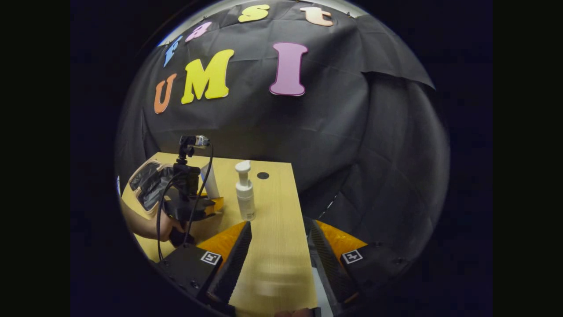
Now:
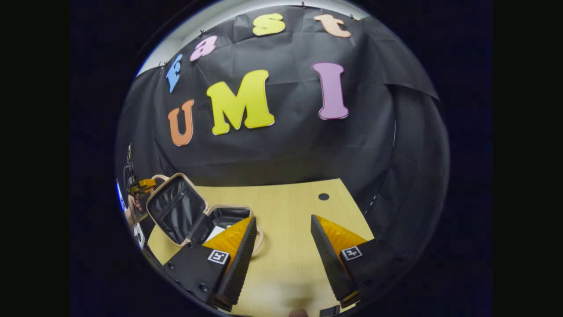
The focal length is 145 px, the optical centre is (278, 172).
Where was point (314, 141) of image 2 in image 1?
[265, 117]
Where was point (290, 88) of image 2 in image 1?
[249, 65]
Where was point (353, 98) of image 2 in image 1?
[316, 80]
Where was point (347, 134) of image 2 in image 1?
[303, 115]
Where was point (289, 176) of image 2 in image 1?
[237, 151]
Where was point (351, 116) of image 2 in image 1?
[309, 97]
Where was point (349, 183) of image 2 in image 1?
[301, 170]
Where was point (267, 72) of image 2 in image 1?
[233, 51]
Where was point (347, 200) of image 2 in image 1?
[287, 182]
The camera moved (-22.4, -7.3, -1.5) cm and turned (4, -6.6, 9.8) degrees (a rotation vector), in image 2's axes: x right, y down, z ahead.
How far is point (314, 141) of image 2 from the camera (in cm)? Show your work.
Match in image 1: (265, 117)
Lens distortion: too large to triangulate
Depth ≈ 73.8 cm
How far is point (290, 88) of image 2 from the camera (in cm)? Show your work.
Match in image 1: (249, 65)
Lens distortion: too large to triangulate
Depth ≈ 61.0 cm
